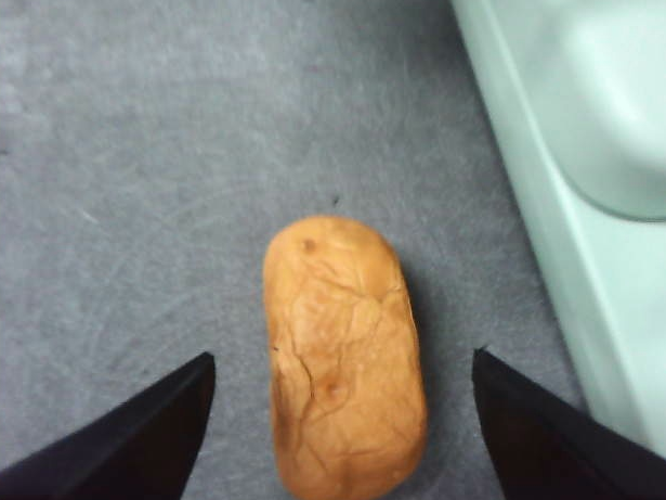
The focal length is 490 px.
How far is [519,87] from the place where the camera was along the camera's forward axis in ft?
0.549

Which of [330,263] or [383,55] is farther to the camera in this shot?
[383,55]

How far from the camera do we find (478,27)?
0.188 m

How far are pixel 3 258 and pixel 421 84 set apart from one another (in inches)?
7.67

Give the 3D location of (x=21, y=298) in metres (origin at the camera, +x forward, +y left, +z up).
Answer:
(0.193, 0.121, -0.019)

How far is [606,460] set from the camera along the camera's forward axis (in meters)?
0.073

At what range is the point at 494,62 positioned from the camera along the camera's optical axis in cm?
18.1

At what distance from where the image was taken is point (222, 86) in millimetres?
228

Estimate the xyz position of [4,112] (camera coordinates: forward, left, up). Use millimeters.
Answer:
(218, 144, 61)

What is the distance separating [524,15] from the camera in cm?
15.7

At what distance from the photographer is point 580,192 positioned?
0.497 ft

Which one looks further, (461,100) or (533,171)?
(461,100)

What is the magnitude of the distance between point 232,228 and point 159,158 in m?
0.046

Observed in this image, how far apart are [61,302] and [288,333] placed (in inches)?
4.02

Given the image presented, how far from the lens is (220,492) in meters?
0.173

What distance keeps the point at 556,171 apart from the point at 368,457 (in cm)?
10.6

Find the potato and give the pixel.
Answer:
[343,359]
